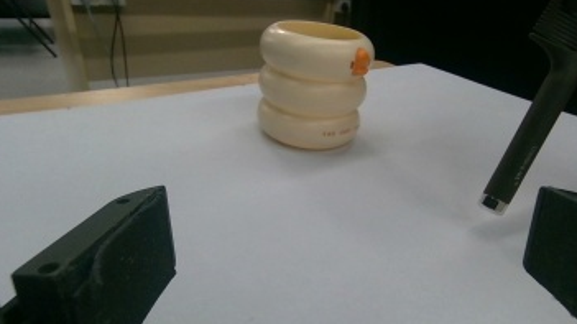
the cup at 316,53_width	0.097 m
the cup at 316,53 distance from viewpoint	0.284 m
